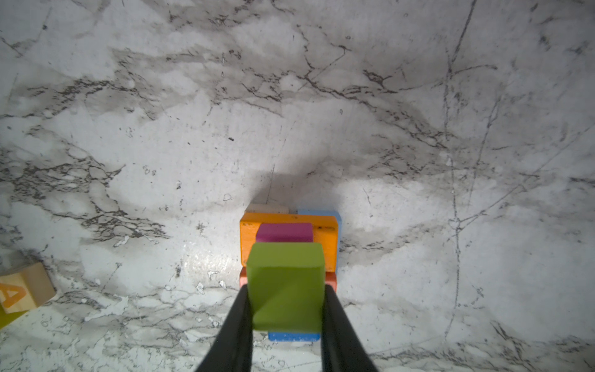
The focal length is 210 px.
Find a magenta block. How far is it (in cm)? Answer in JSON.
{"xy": [285, 232], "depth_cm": 10.8}
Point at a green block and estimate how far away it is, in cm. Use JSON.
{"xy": [287, 280], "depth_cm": 8.1}
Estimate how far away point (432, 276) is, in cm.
15.3
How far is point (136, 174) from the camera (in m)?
0.150
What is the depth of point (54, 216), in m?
0.161
